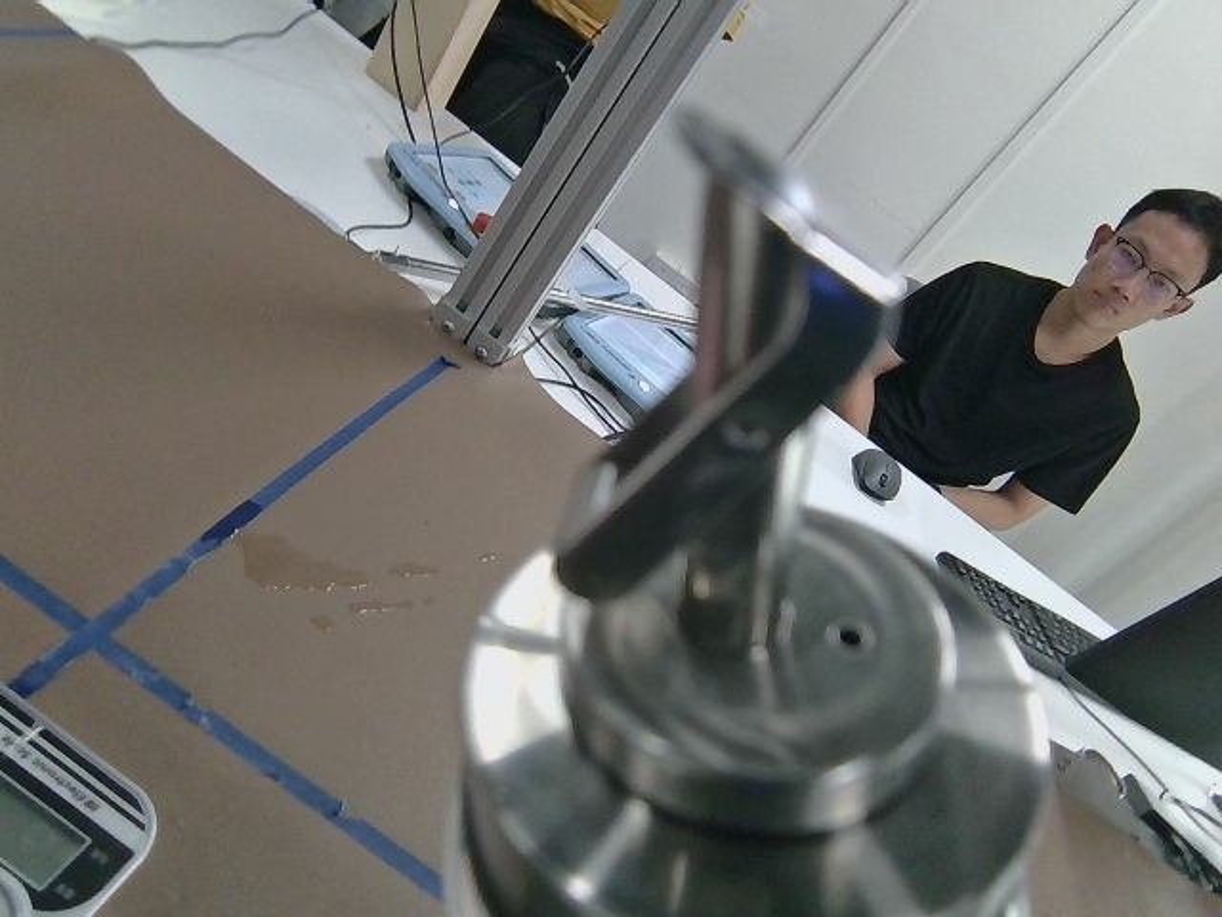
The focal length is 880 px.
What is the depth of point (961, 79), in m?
2.21
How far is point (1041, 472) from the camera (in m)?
1.68
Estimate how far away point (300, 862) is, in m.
0.35
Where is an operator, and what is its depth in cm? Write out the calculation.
Pixel: (1041, 384)
Edges: (956, 267), (1134, 383)
Apparent size = sqrt((1134 - 956)**2 + (383 - 267)**2) = 212 px
Actual size ~ 38.3 cm
Depth = focal length * actual size / apparent size = 880 * 38.3 / 212 = 159.0 cm
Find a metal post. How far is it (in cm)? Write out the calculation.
Pixel: (573, 193)
Edges: (541, 136), (617, 184)
Apparent size = sqrt((617 - 541)**2 + (184 - 136)**2) = 90 px
Actual size ~ 6.1 cm
Depth = focal length * actual size / apparent size = 880 * 6.1 / 90 = 59.6 cm
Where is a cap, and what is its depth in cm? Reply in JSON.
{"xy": [764, 669], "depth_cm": 12.5}
